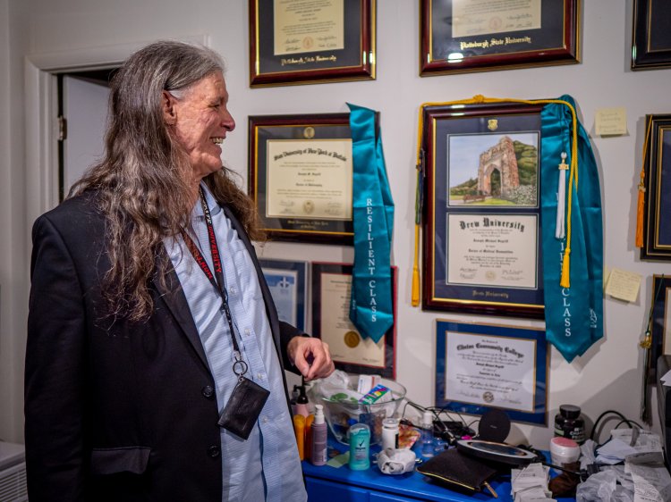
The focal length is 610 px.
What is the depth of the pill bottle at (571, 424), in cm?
179.5
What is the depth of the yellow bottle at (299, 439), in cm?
187.7
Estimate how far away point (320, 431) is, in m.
1.84
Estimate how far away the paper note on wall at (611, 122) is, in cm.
177.0
